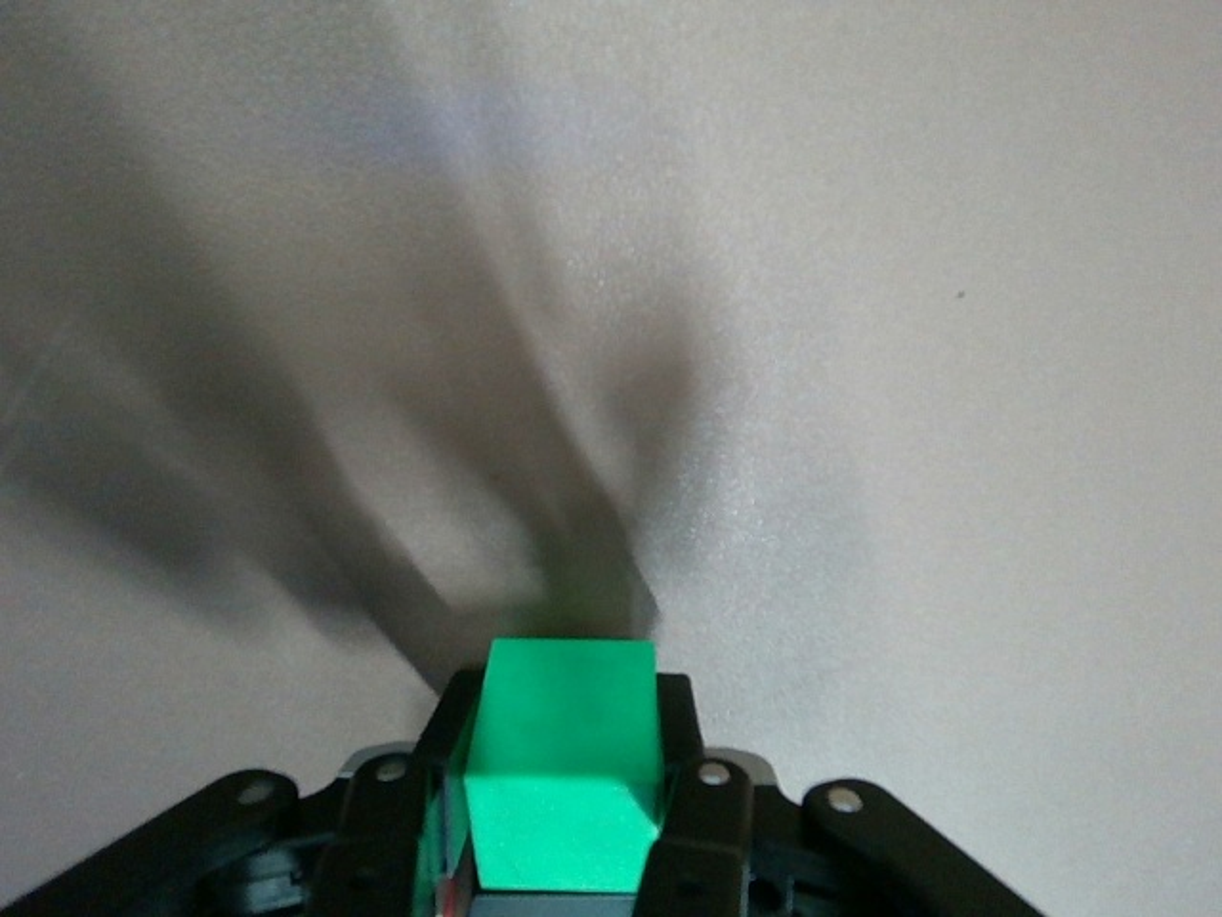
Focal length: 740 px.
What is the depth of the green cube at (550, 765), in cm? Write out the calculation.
True size ~ 3.3 cm
Opposite edges: (467, 764), (663, 768)
Apparent size = sqrt((663 - 467)**2 + (768 - 764)**2) = 196 px
Distance = focal length * true size / apparent size = 740 * 3.3 / 196 = 12.5 cm
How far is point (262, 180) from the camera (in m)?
0.10
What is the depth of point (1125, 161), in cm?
12.0
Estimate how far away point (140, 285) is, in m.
0.11
